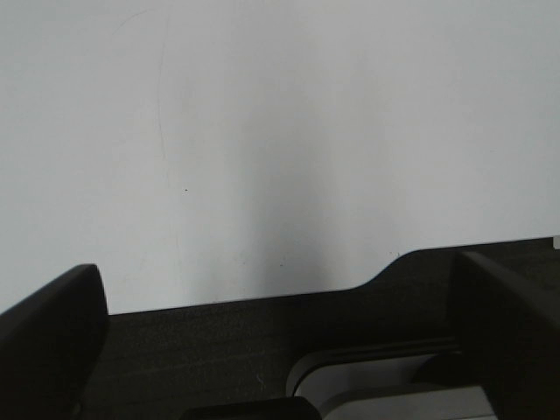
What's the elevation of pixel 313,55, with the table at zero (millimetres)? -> Approx. 0 mm.
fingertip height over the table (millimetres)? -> Approx. 215 mm.
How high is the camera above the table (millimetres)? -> Approx. 339 mm.
